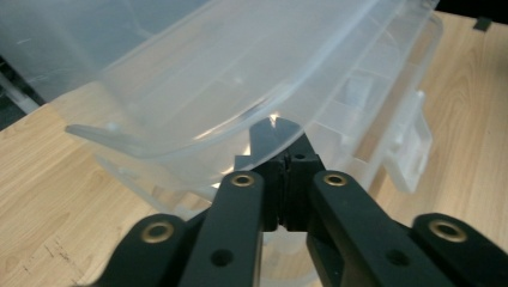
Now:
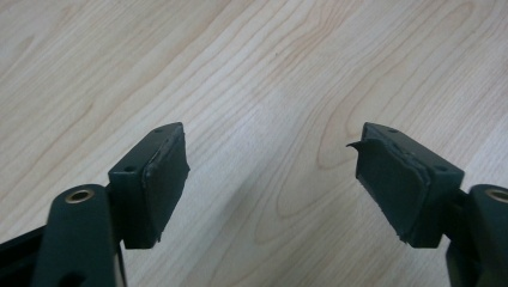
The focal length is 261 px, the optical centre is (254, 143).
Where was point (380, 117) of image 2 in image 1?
out of view
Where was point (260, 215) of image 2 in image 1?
out of view
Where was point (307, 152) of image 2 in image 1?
out of view
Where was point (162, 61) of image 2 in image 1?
out of view
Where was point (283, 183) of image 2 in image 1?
out of view
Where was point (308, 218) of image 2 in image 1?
out of view
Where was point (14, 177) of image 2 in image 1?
out of view
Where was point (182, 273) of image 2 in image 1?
out of view
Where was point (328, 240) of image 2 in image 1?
out of view
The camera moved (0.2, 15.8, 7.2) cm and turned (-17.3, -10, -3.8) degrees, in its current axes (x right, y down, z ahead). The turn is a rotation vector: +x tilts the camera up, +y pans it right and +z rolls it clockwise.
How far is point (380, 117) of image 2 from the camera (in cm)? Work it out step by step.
Match in image 1: out of view, so can't triangulate
Estimated depth ≈ 12.7 cm
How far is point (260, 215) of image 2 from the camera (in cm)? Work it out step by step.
Match in image 1: out of view, so can't triangulate
Estimated depth ≈ 12.0 cm
